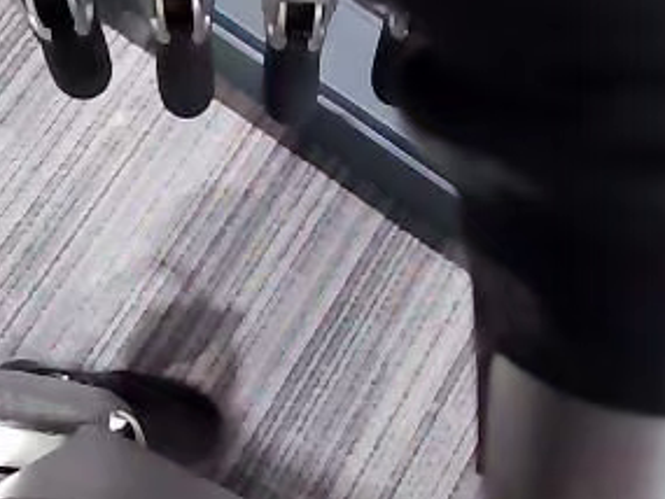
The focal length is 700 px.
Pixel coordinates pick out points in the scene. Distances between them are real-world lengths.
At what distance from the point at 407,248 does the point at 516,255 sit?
21.40 inches

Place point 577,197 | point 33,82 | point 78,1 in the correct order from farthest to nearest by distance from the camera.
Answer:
1. point 33,82
2. point 78,1
3. point 577,197

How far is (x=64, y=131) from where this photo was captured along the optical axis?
1.872ft

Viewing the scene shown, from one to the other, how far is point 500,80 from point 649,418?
42 millimetres

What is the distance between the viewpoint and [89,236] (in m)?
0.560

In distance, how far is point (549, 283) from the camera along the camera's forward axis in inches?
3.00

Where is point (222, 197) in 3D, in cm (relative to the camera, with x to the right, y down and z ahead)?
(-9.3, -4.4, 59.1)

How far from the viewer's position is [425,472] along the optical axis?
1.921ft

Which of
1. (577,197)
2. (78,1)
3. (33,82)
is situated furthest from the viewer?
(33,82)

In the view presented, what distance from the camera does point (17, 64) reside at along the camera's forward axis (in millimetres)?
572

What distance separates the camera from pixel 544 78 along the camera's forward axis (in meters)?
0.064

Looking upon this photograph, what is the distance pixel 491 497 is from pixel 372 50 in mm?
428

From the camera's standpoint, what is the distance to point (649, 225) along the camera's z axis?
2.68 inches

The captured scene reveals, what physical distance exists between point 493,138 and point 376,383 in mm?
535

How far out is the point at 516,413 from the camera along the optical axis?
8.9 cm

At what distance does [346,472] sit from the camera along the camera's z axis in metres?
0.571

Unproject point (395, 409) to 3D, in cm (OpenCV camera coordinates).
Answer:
(5.1, 13.4, 59.0)

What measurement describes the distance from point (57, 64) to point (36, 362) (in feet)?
1.404

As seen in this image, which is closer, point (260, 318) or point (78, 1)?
point (78, 1)

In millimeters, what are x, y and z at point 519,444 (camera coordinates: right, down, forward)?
(23, 25, 91)

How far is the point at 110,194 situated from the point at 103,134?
53mm

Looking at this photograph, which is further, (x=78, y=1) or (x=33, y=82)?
(x=33, y=82)
